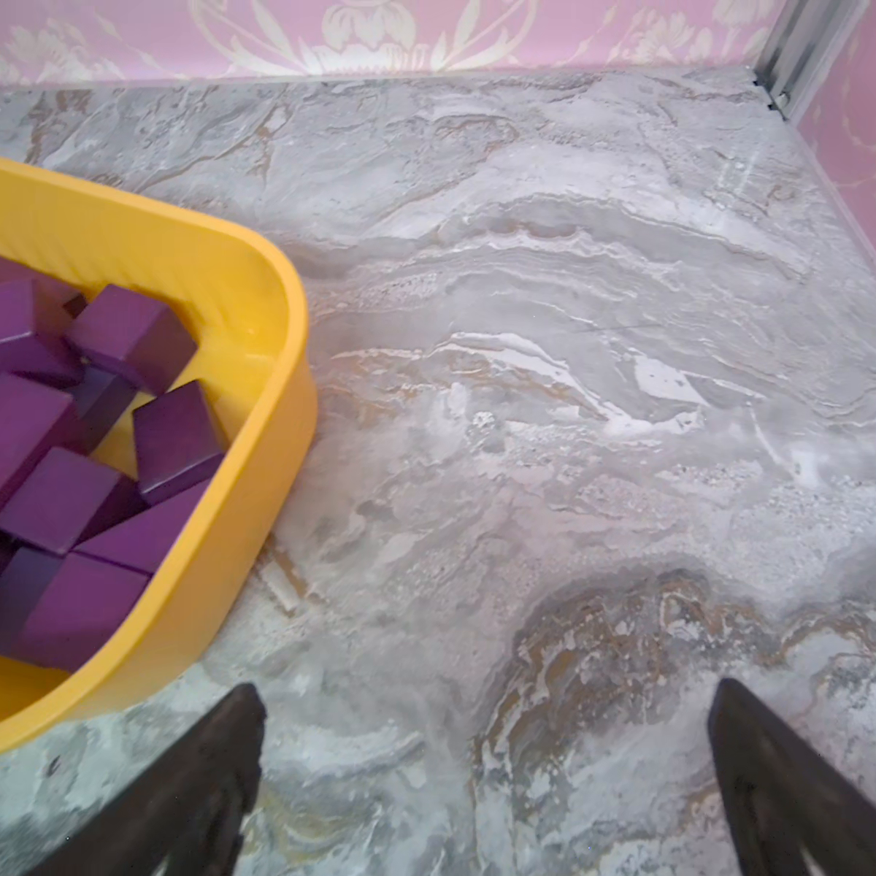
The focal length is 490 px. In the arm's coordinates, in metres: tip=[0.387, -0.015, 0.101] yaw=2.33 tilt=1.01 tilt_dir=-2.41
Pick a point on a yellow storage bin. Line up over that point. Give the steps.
Yellow storage bin: at (247, 471)
Spot straight below the gripper: (469, 726)
Gap right in the image ≈ -0.069 m
Gap up in the image ≈ 0.058 m
Image right, in the arm's axes = (cos(yaw), sin(yaw)) = (cos(2.33), sin(2.33)) = (-0.688, 0.725)
Image up, in the arm's axes = (-sin(yaw), cos(yaw)) = (-0.725, -0.688)
Move = gap right × image right + gap up × image up = -0.069 × (-0.688, 0.725) + 0.058 × (-0.725, -0.688) = (0.005, -0.090) m
Goal = tip + move = (0.387, -0.015) + (0.005, -0.090) = (0.392, -0.105) m
Distance to move = √(0.005² + (-0.090)²) = 0.090 m
Lined up to begin with (within 0.02 m)? 0.090 ≥ 0.02, so no
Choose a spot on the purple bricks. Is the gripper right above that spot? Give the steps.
Purple bricks: at (6, 455)
Spot straight below the gripper: (469, 726)
Gap right in the image ≈ -0.161 m
Gap up in the image ≈ 0.071 m
Image right, in the arm's axes = (cos(yaw), sin(yaw)) = (cos(2.33), sin(2.33)) = (-0.688, 0.725)
Image up, in the arm's axes = (-sin(yaw), cos(yaw)) = (-0.725, -0.688)
Move = gap right × image right + gap up × image up = -0.161 × (-0.688, 0.725) + 0.071 × (-0.725, -0.688) = (0.059, -0.166) m
Goal = tip + move = (0.387, -0.015) + (0.059, -0.166) = (0.446, -0.181) m
Distance to move = √(0.059² + (-0.166)²) = 0.176 m
Lined up (within 0.02 m)? 0.176 ≥ 0.02, so no
